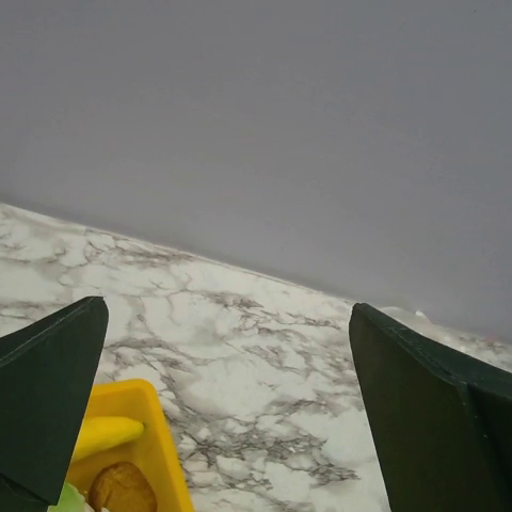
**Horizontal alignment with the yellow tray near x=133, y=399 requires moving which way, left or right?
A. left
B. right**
A.

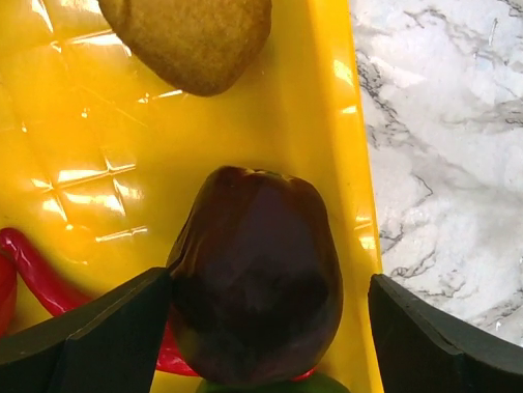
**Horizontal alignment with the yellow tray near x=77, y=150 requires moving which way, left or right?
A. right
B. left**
B.

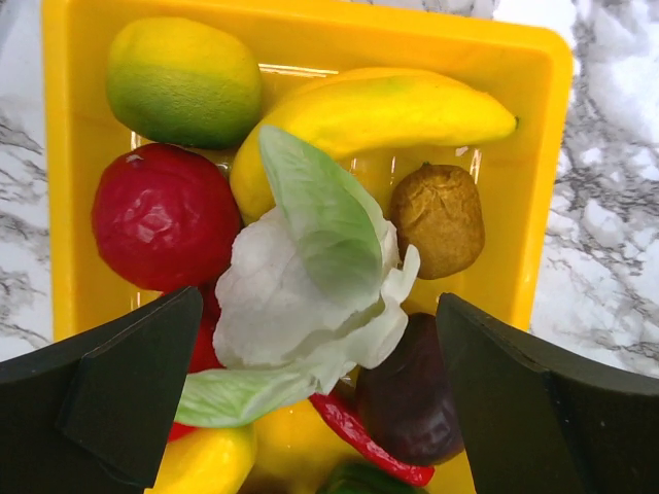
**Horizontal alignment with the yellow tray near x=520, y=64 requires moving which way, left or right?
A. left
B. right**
B.

